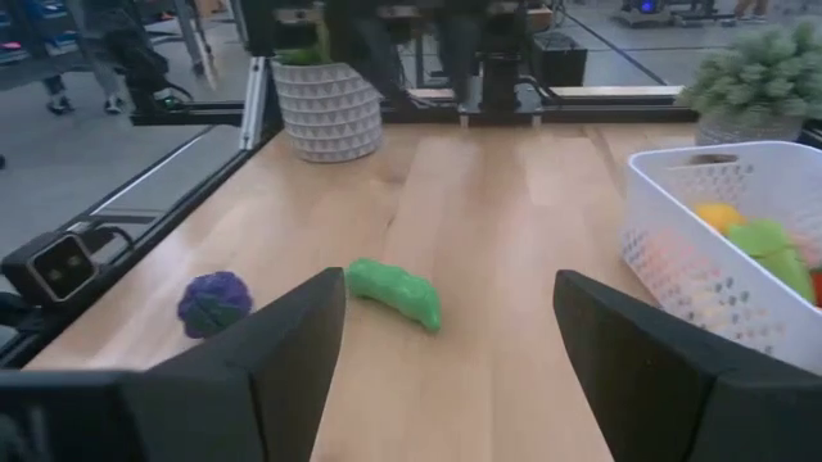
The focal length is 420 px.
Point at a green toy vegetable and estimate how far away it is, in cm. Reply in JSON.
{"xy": [378, 281], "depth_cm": 31.4}
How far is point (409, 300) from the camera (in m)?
0.301
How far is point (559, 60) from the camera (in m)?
2.259
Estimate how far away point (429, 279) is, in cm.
35.0
